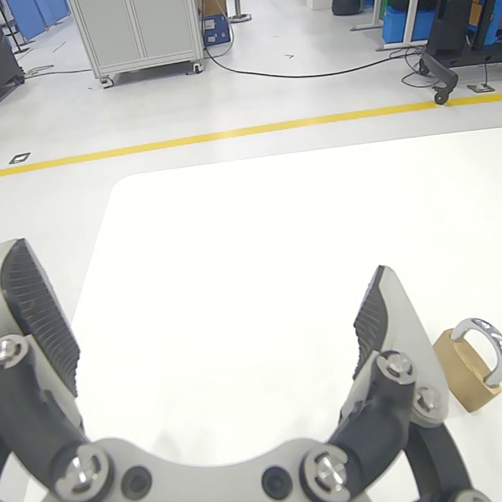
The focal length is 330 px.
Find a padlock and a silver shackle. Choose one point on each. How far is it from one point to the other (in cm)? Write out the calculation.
Padlock: pixel (472, 382), depth: about 19.6 cm
Silver shackle: pixel (475, 323), depth: about 18.5 cm
Difference in the image plane: about 4.0 cm
Depth difference = 19.6 - 18.5 = 1.1 cm
Total distance = sqrt(difference in the image plane^2 + depth difference^2) = sqrt(4.0^2 + 1.1^2) = 4.1 cm
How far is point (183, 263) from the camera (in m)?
0.331
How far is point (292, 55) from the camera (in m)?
2.803
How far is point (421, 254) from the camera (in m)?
0.296
